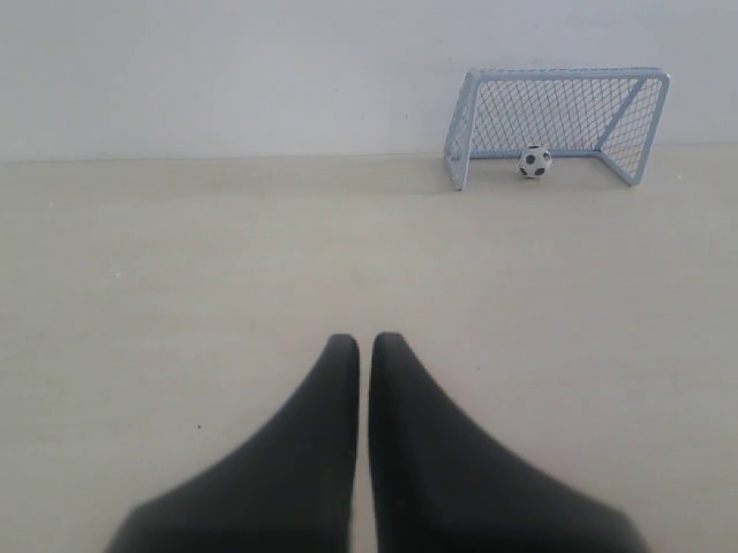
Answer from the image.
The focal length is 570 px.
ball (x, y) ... (532, 160)
